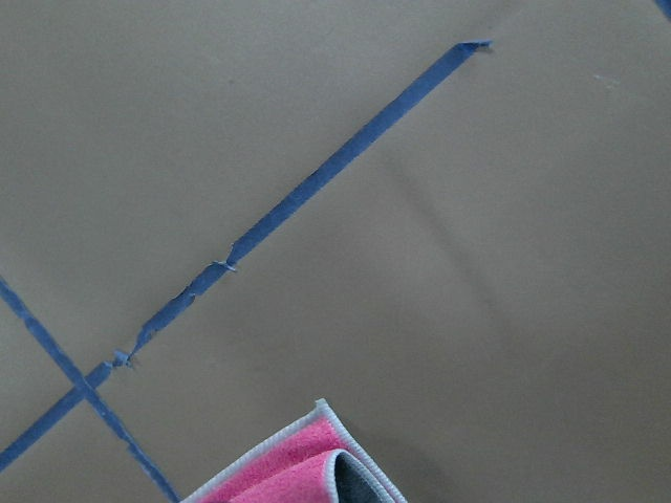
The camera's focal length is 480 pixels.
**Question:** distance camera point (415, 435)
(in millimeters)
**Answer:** 287 mm.

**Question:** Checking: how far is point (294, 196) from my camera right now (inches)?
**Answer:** 11 in.

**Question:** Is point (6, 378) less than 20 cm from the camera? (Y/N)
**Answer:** N.

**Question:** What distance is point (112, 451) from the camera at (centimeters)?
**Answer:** 32 cm.

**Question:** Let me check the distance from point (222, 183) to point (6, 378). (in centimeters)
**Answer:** 20 cm.

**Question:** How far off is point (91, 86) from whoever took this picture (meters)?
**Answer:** 0.30 m.

